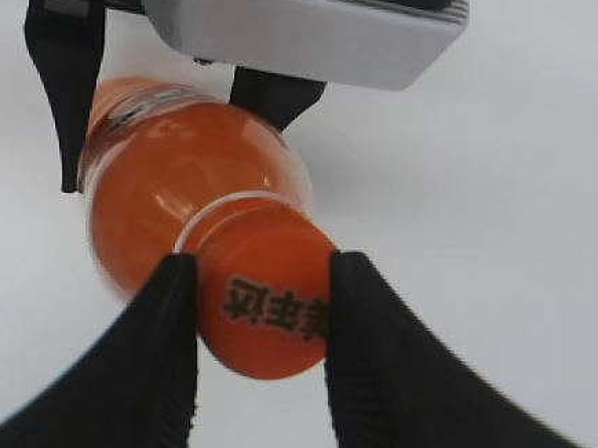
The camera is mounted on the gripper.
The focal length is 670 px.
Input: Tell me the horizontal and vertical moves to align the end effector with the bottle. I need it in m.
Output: Left by 0.018 m / up by 0.008 m.
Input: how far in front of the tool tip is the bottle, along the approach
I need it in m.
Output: Approx. 0.039 m.
